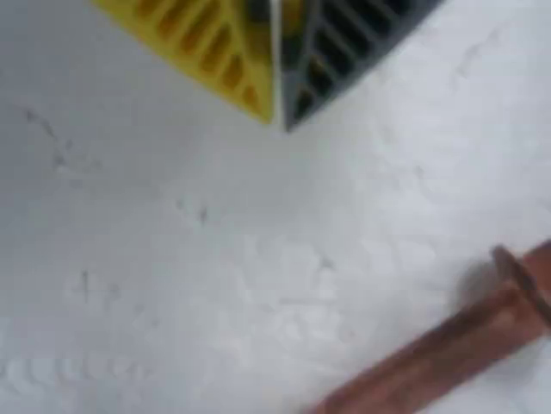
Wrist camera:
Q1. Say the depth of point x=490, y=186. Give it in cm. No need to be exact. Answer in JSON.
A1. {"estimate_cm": 15}

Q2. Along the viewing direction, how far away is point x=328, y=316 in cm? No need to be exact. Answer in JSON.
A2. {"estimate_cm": 15}

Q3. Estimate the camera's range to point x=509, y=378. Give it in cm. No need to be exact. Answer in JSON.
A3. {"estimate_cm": 14}

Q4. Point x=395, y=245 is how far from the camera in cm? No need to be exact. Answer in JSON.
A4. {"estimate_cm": 15}

